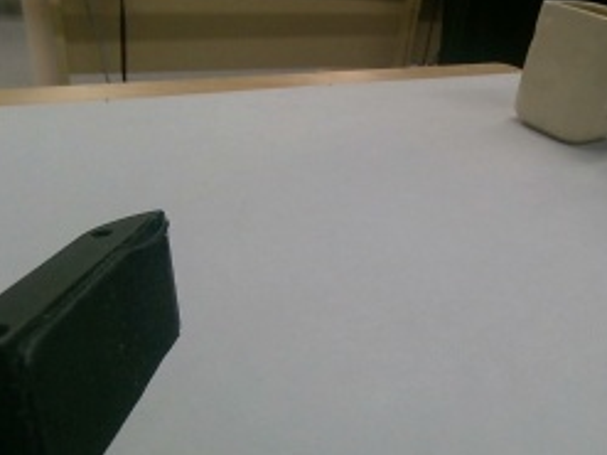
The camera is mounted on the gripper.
What's the distance from my viewpoint to the spot at pixel (18, 126)? Use m. Round it.
0.4
Of the spot at pixel (141, 25) and the spot at pixel (310, 212), which has the smaller depth?
spot at pixel (310, 212)
Roughly how far is the spot at pixel (18, 126) from the spot at pixel (310, 212) in the actual scene? Use m. Round it.
0.2
Estimate the distance that separates the spot at pixel (52, 6) and the spot at pixel (141, 25). Use m. Round it.
0.2
Find the depth of the spot at pixel (195, 75). Use m. Round it.
1.7
The spot at pixel (367, 62) is less than 3.5 m from camera, true? Reply YES or NO.
YES
